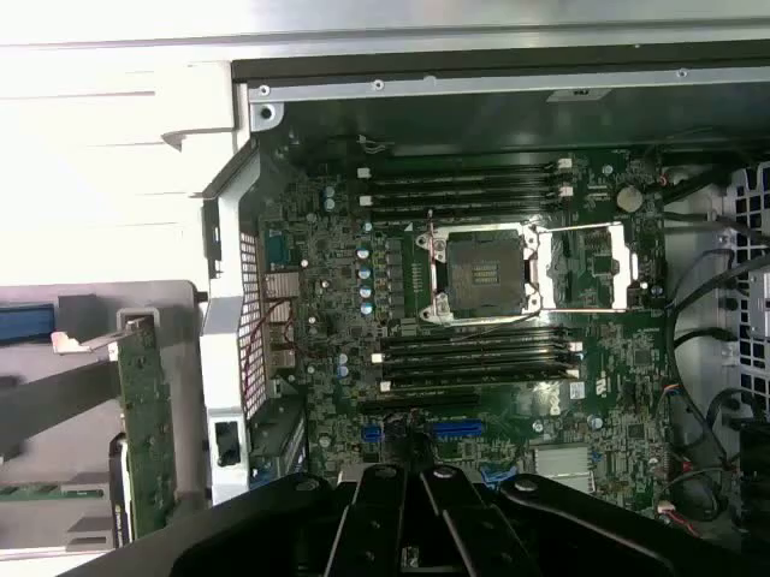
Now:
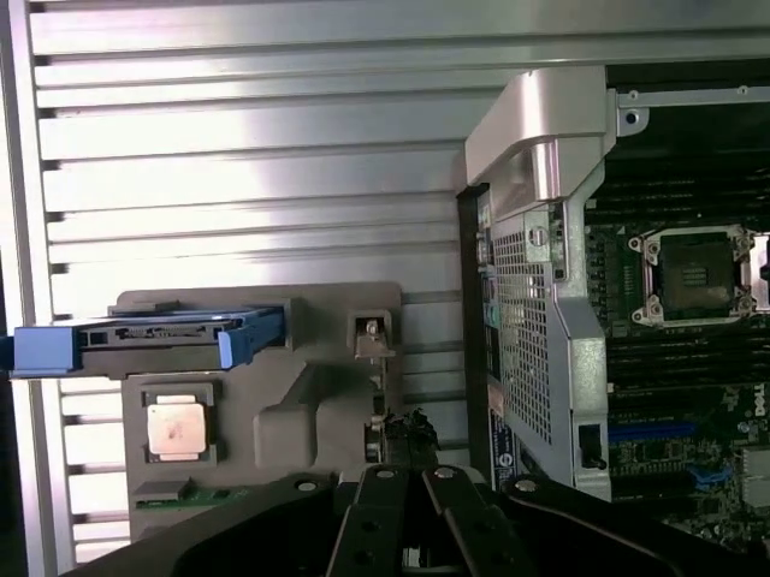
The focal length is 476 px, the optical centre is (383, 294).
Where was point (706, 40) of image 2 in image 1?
[502, 36]
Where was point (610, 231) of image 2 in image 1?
[397, 228]
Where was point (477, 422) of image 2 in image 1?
hidden
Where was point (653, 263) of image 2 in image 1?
[441, 261]
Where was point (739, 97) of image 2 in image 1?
[376, 92]
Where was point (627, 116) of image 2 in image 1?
[262, 111]
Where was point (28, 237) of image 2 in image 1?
out of view
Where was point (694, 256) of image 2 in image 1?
[484, 254]
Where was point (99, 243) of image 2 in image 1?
out of view
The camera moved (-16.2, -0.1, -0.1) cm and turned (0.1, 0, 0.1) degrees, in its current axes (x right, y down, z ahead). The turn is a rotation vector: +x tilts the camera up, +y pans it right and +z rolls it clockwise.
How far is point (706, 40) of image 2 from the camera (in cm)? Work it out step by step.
In image 1: (502, 36)
Lens distortion: small
Without the rotation = (502, 36) rotated by (-0.1, 0, -0.1) degrees = (501, 37)
Disparity in x = 501 - 706 = -205 px
Pixels from centre = 501 - 383 = 118 px
Depth = (focal length · move right - pixels from centre · move ahead) / disparity = (476 · (-16.2) - 118 · (-0.1)) / (-205) = (-7711.2 - (-11.8)) / (-205) = -7699.4 / (-205) = 37.6 cm
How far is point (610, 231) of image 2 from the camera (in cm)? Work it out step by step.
In image 1: (397, 228)
Lens distortion: small
Without the rotation = (397, 228) rotated by (-0.1, 0, -0.1) degrees = (397, 229)
Disparity in x = 397 - 610 = -213 px
Pixels from centre = 397 - 383 = 14 px
Depth = (focal length · move right - pixels from centre · move ahead) / disparity = (476 · (-16.2) - 14 · (-0.1)) / (-213) = (-7711.2 - (-1.4)) / (-213) = -7709.8 / (-213) = 36.2 cm
